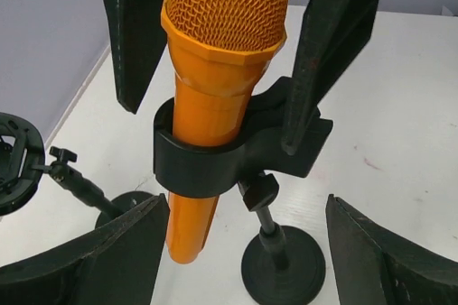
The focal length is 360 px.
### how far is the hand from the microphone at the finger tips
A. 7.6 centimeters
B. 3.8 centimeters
A. 7.6 centimeters

